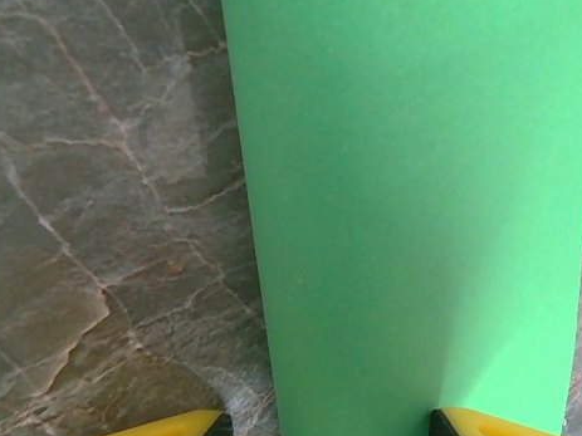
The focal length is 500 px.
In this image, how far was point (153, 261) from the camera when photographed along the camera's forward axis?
0.253 feet

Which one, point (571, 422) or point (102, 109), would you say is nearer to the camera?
point (102, 109)

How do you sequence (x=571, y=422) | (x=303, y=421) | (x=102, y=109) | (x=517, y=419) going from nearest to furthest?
(x=102, y=109) < (x=303, y=421) < (x=517, y=419) < (x=571, y=422)

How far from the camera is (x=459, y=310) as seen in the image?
0.092 metres

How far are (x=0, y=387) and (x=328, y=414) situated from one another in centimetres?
5.2

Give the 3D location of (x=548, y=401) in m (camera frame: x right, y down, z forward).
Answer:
(0.068, 0.048, 0.123)

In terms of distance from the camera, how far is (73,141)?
0.068 metres

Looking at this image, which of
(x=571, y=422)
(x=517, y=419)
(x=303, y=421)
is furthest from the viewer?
(x=571, y=422)

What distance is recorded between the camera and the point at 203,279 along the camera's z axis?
0.081 metres

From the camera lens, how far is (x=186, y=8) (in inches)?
2.72

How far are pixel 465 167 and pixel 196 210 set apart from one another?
46 millimetres

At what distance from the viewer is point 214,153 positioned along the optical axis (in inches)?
2.99

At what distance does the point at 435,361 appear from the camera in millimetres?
92

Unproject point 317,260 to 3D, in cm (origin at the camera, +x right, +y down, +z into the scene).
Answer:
(0.4, 0.7, 7.7)

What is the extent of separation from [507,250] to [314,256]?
4.4 cm

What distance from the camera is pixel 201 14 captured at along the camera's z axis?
0.230 feet

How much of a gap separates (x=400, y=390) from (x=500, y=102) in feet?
0.180

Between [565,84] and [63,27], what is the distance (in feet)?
0.282

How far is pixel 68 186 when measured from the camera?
0.228 ft

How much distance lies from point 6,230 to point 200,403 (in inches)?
1.70

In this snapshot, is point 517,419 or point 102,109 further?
point 517,419

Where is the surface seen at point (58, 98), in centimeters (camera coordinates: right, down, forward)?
(-3.0, -1.5, 6.6)

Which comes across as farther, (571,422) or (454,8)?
(571,422)
